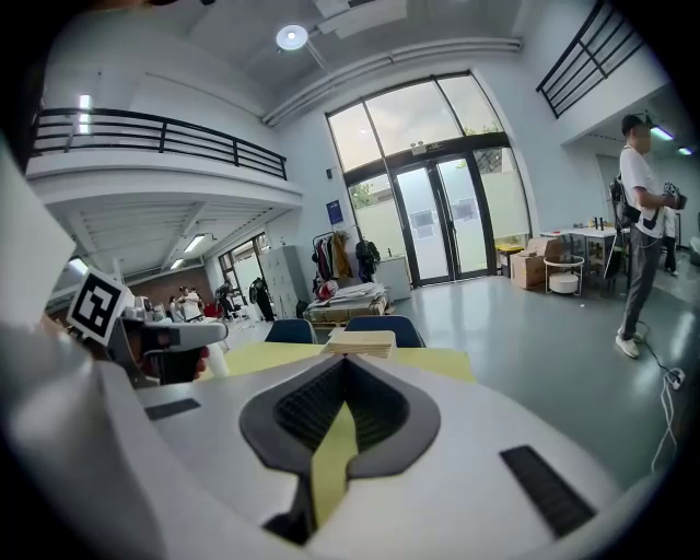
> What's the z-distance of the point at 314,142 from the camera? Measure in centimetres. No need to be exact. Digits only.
312
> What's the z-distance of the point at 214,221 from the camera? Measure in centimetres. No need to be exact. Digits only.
311
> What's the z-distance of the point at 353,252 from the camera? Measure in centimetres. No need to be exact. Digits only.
310
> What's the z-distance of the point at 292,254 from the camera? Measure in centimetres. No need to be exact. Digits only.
376
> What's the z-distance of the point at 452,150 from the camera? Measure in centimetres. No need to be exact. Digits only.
242
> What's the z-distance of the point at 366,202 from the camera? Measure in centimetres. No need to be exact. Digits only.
335
